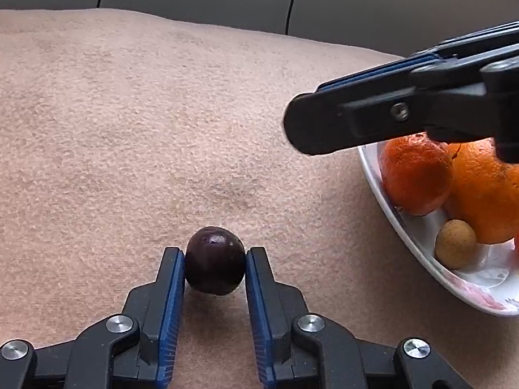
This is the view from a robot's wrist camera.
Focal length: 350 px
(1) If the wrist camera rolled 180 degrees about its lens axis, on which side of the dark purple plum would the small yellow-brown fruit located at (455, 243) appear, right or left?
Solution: left
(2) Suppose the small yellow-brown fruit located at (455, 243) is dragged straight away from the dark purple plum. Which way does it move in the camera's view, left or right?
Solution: right
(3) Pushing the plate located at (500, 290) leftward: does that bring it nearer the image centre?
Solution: yes
